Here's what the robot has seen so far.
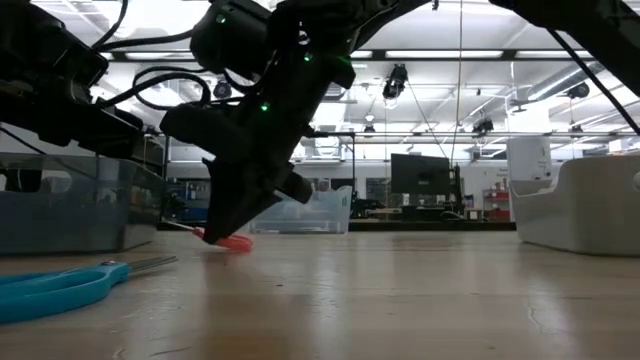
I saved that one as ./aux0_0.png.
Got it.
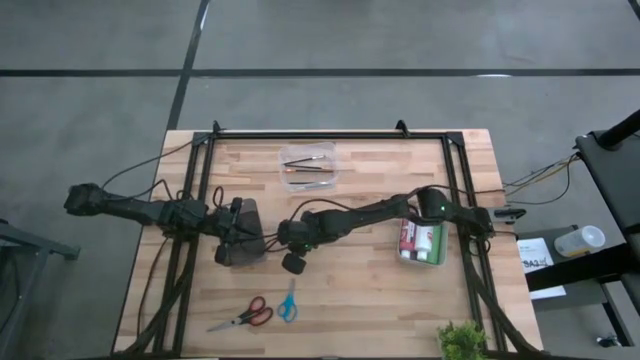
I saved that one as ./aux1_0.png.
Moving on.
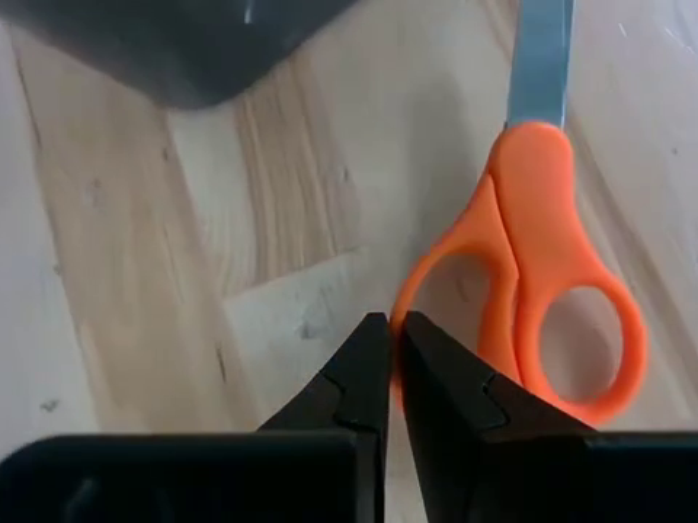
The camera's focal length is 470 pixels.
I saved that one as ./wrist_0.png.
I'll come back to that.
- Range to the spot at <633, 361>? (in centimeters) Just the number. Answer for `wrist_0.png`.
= 11.2
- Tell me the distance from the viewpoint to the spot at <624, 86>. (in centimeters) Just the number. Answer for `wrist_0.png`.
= 12.1
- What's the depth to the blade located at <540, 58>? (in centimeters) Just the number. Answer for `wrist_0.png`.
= 11.6
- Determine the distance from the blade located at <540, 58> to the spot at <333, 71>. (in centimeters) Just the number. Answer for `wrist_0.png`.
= 5.5
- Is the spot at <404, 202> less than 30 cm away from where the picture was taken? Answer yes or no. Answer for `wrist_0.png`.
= yes
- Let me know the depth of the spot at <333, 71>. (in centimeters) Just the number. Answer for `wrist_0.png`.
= 13.5
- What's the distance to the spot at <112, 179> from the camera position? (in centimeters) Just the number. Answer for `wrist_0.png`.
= 14.4
